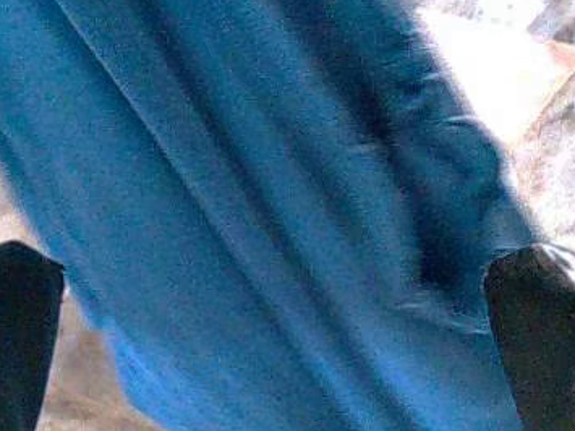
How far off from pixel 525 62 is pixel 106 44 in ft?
3.174

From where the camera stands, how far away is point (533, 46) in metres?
1.002

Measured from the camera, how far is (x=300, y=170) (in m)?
0.133

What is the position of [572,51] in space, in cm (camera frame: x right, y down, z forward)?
(41.1, -23.6, 96.7)

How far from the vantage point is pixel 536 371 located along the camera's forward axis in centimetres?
8.4

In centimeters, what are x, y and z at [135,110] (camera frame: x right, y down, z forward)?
(-3.1, -2.1, 13.3)

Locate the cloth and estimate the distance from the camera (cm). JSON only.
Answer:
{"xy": [237, 201], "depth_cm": 13.8}

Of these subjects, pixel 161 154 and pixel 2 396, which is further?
pixel 161 154

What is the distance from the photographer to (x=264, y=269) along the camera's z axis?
14.5 cm

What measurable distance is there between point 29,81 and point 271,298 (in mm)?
71

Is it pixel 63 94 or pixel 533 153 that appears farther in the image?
pixel 533 153

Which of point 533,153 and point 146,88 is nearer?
point 146,88

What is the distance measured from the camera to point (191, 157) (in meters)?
0.134

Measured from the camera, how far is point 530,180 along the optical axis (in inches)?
34.60

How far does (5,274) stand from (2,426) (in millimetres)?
19

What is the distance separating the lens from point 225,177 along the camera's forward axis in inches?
5.35

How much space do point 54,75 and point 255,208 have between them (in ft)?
0.162

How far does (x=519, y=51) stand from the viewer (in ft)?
3.306
